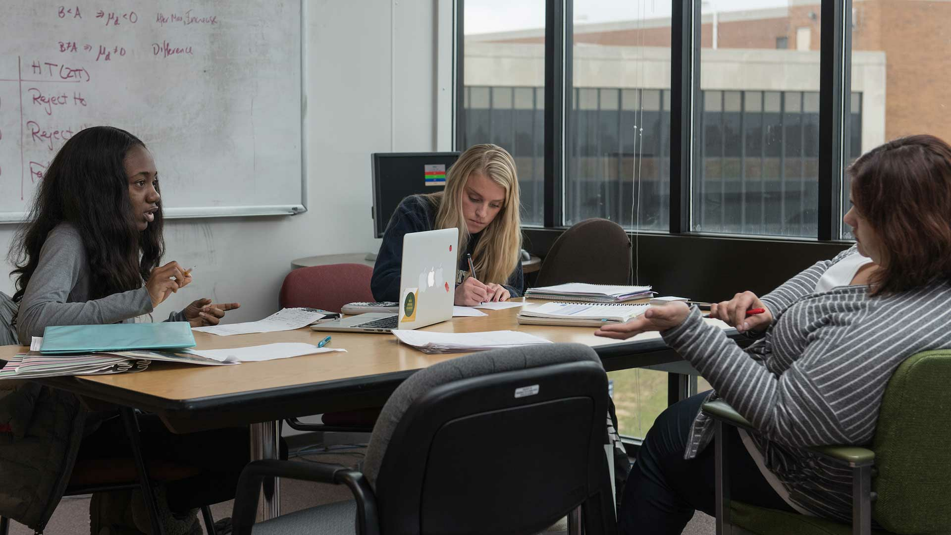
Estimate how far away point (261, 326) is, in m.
2.22
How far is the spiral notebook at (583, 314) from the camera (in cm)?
219.3
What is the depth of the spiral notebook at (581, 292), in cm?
258.2
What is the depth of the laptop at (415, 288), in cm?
209.0
